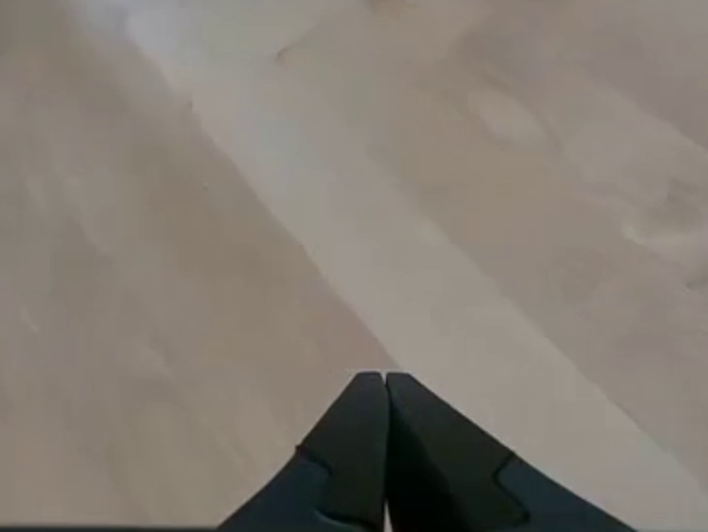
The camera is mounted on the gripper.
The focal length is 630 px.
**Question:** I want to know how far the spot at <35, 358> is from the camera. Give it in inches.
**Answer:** 10.6 inches.

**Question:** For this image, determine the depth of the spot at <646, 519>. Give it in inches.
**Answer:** 7.4 inches.

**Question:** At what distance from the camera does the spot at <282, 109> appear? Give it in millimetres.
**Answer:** 305 millimetres.

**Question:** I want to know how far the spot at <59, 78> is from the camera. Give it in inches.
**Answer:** 14.3 inches.

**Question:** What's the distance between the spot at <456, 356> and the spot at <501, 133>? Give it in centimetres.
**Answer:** 10.1 centimetres.

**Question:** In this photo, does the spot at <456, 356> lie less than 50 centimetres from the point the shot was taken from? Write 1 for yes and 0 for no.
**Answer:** 1

